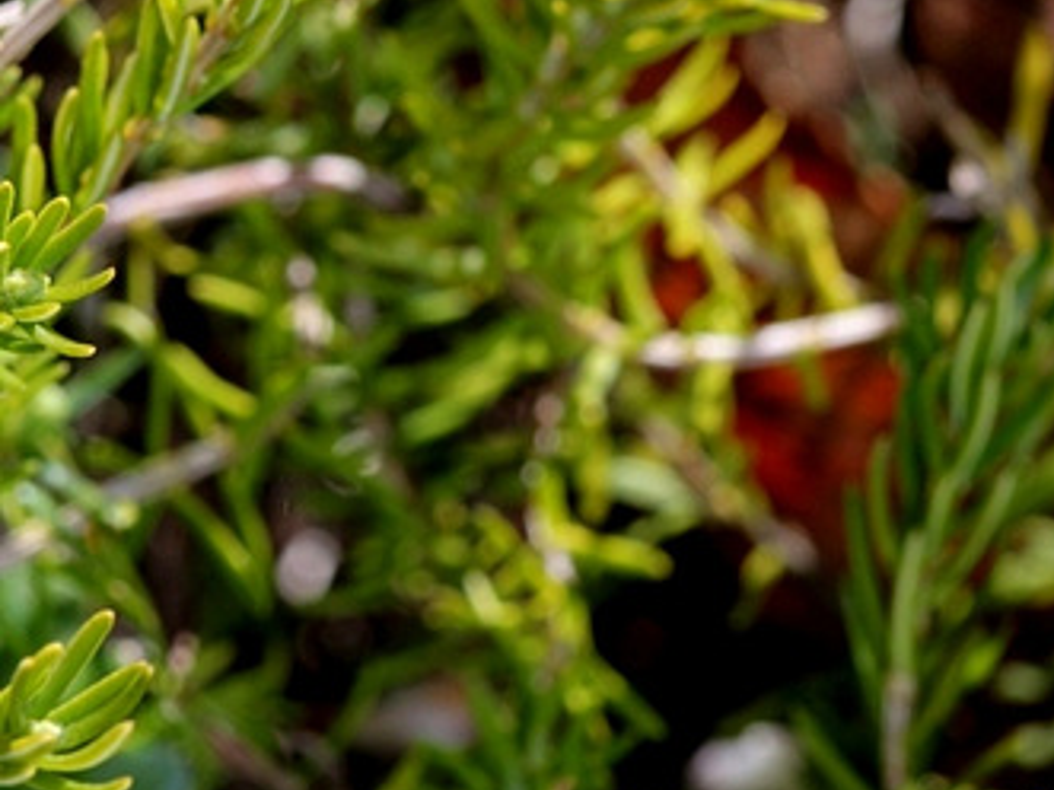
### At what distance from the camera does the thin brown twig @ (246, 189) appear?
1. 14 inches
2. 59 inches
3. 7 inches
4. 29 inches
3.

